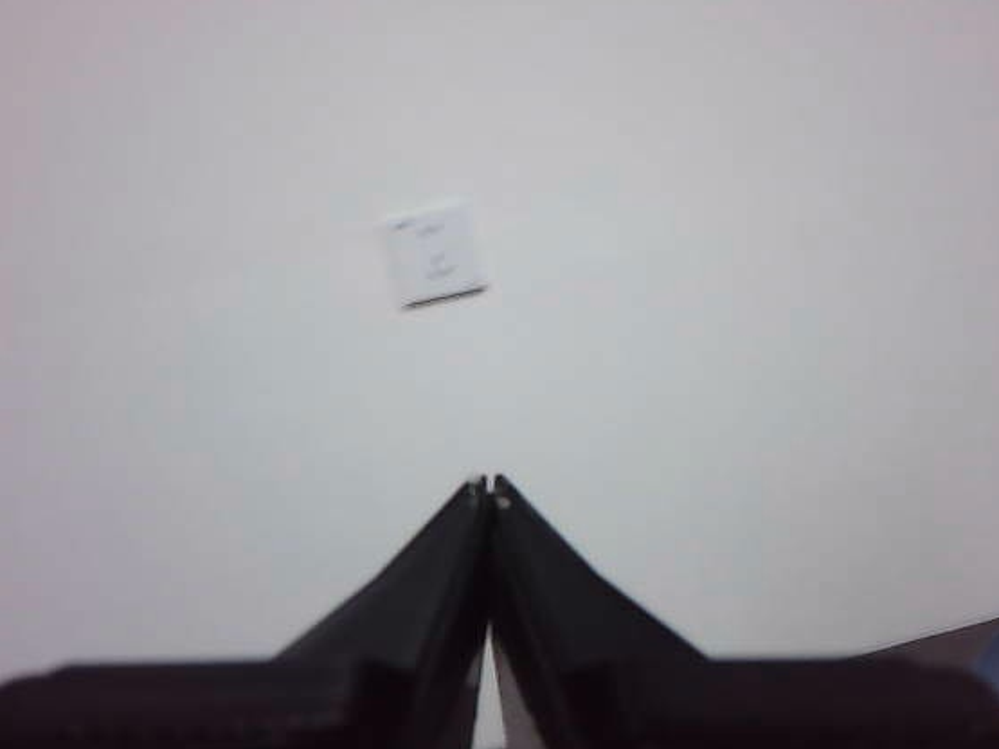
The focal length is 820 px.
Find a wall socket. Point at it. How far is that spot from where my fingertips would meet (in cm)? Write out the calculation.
Where the fingertips would meet: pixel (486, 502), depth: about 13.3 cm
Wall socket: pixel (436, 252), depth: about 85.8 cm
Ahead = object depth - fingertip depth = 85.8 - 13.3 = 72.5 cm
Right of the fingertips: about -5.3 cm
Down from the fingertips: about -11.6 cm
Distance = sqrt(ahead^2 + right^2 + down^2) = sqrt(72.5^2 + (-5.3)^2 + (-11.6)^2) = 73.6 cm
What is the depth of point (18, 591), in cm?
82.8
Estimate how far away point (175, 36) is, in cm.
86.7
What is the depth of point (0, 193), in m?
0.856
